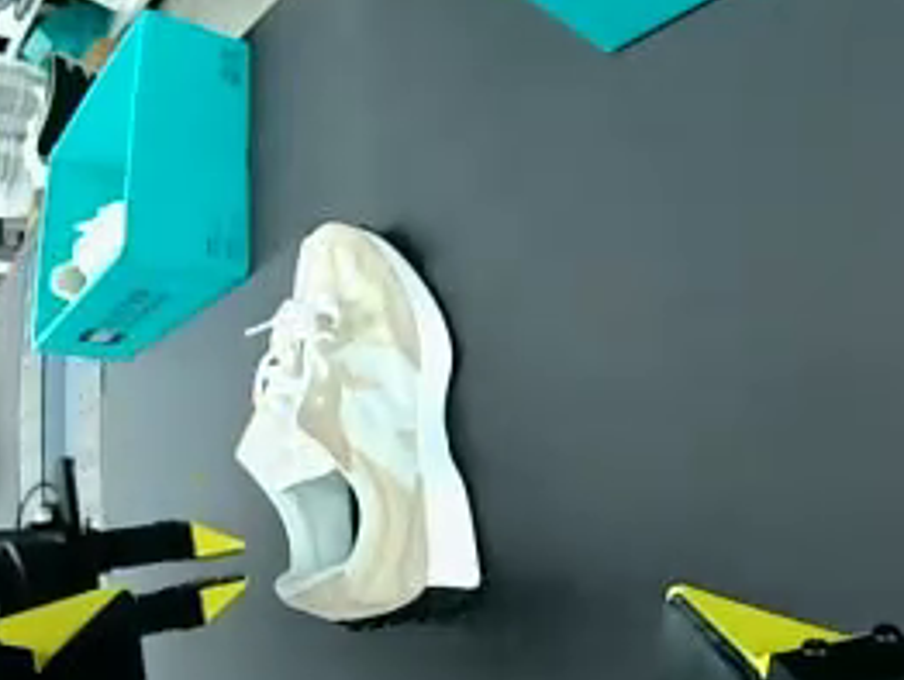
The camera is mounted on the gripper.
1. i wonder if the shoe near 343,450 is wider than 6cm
Yes.
